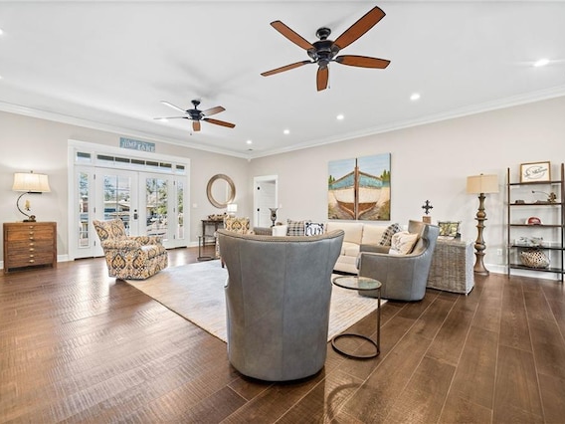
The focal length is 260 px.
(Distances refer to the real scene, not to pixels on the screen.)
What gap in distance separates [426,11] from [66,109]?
6096 millimetres

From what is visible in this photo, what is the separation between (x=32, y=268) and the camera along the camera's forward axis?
4554 millimetres

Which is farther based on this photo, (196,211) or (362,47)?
(196,211)

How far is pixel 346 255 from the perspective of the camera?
4433mm

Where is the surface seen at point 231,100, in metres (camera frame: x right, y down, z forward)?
(-0.91, -1.96, 4.48)

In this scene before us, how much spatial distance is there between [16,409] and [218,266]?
11.5 feet

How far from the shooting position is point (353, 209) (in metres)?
6.46

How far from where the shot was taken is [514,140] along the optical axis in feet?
14.9

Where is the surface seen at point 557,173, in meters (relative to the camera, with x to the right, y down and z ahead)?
(4.34, -0.60, 4.22)

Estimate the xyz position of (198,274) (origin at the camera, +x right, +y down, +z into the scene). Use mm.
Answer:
(-1434, 1055, 4301)

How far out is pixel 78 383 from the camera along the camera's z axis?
162 cm

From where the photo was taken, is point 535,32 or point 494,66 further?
point 494,66

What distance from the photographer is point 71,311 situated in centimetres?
275

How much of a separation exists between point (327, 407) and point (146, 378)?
1.19 m

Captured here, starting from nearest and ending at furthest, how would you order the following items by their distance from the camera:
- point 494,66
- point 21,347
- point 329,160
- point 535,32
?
point 21,347, point 535,32, point 494,66, point 329,160

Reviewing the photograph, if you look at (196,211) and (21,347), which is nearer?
(21,347)

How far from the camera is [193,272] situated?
443 cm

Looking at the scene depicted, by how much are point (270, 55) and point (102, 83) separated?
8.71 feet

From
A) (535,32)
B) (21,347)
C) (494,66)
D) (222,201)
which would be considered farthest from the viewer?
(222,201)

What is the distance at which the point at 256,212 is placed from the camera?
8.86m

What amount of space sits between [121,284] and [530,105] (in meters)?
7.13

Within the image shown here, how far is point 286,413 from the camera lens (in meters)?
1.42

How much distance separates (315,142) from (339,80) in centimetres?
338
